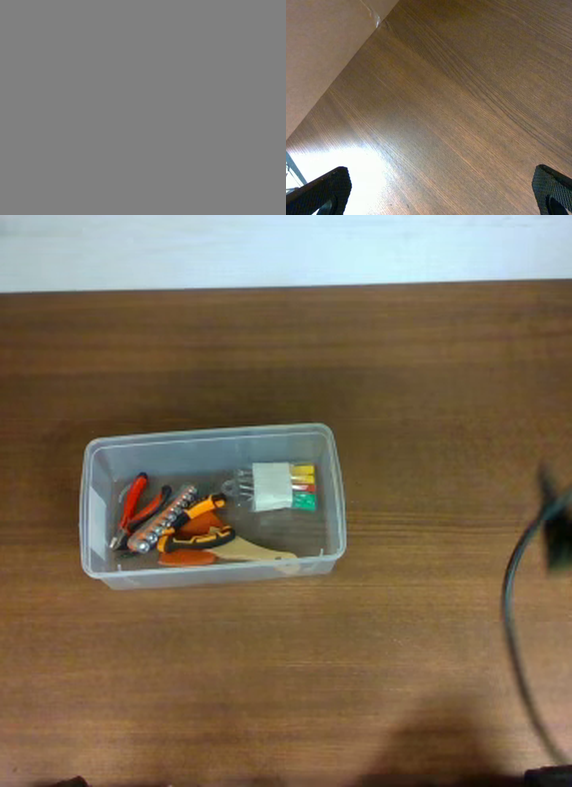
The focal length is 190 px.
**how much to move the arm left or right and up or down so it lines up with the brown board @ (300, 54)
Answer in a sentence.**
Slide 27.8cm left and 0.1cm up.

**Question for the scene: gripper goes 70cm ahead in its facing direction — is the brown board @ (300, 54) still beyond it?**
nope

